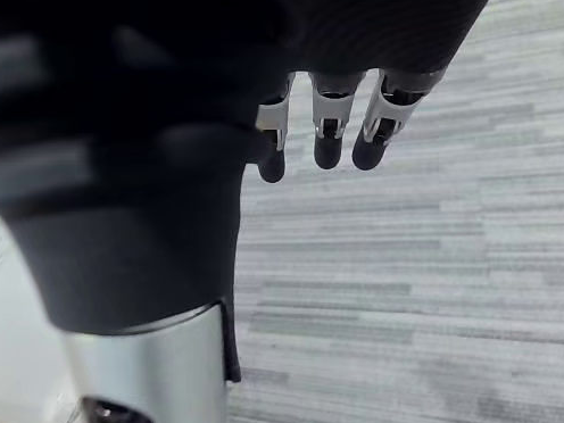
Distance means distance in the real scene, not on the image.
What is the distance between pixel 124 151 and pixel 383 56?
0.202 ft

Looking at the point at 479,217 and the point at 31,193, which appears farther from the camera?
the point at 479,217

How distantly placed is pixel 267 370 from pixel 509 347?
43.9 cm

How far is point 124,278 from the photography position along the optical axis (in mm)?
40

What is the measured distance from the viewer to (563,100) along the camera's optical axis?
93.7cm

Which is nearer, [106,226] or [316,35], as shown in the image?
[106,226]

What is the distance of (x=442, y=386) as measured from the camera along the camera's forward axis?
55.4cm

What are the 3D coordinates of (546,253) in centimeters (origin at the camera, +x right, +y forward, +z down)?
(51.3, 66.0, 8.1)

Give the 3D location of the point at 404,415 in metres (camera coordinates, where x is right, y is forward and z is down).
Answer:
(0.203, 0.542, 0.339)

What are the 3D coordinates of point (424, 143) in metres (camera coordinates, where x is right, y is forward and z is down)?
(0.402, 0.990, -0.187)

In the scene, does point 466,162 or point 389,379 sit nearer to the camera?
point 389,379

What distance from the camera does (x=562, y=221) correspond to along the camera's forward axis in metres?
0.695

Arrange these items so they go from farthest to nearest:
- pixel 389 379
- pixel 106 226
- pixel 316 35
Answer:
pixel 389 379 → pixel 316 35 → pixel 106 226

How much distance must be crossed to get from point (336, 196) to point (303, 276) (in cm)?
26.7

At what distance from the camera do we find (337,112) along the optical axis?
156 millimetres

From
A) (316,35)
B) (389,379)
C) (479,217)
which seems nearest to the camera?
(316,35)

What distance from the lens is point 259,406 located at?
2.045 feet

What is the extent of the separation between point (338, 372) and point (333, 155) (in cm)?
55.0

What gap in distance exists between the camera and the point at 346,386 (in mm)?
601

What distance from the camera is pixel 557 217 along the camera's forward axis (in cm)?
70.5

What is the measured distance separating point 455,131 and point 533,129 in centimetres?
18.2

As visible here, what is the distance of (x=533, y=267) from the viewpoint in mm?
647

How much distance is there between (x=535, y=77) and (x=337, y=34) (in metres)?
1.266
